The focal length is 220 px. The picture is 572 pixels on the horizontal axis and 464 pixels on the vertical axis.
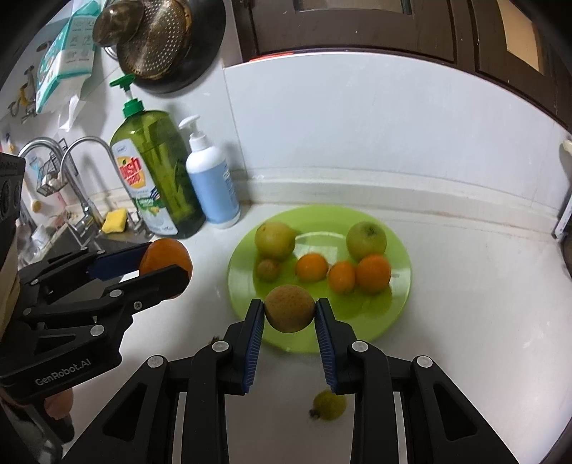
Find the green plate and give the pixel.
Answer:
[400, 257]

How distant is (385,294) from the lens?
21.5 cm

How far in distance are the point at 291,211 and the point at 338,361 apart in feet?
0.898

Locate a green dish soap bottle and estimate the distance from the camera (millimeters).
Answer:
[157,178], 267 millimeters

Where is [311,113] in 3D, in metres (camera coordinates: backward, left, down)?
(-0.275, -0.032, -0.190)

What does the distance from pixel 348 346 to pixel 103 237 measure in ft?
2.174

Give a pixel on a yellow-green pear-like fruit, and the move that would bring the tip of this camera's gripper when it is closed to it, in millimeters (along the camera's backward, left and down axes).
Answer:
(275, 240), offset (-126, 16, -42)

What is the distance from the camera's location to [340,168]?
32.9cm

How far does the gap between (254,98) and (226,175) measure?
0.415 feet

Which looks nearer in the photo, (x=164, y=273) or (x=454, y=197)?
(x=164, y=273)

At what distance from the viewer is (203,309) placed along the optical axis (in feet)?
0.813

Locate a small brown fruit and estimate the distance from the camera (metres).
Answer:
[268,269], 0.247 metres

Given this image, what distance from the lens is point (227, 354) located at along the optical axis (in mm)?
72

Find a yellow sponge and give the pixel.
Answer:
[115, 220]

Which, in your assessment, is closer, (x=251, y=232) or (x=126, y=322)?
(x=126, y=322)

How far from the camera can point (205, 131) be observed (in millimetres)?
326

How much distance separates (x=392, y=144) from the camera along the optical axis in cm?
27.6

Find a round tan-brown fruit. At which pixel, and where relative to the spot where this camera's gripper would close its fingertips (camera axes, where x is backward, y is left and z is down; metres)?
[290, 308], offset (0.020, 0.001, -0.004)

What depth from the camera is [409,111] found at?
23.3 centimetres

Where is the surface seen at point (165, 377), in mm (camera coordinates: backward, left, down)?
(-58, 43, 46)

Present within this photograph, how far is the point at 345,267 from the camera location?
0.744 feet

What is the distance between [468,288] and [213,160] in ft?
1.256

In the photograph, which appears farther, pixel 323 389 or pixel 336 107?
pixel 336 107
